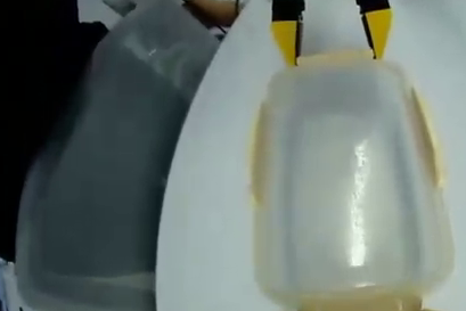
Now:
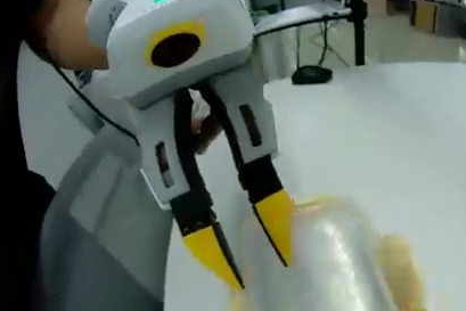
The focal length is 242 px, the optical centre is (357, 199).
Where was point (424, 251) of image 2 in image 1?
[445, 142]
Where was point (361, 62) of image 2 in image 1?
out of view
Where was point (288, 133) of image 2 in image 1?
[333, 18]
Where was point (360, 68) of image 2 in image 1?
out of view
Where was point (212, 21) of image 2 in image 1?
out of view
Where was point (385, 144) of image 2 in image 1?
[428, 44]
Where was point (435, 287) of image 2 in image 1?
[448, 178]
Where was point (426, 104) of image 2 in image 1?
out of view
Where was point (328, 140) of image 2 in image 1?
hidden
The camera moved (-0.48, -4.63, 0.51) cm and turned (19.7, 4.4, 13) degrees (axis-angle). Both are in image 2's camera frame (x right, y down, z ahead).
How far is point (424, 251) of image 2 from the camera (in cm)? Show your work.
In image 1: (445, 142)
Lens distortion: too large to triangulate
Estimated depth ≈ 23.9 cm
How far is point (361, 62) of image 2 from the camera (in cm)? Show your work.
In image 1: out of view, so can't triangulate
Estimated depth ≈ 76.4 cm
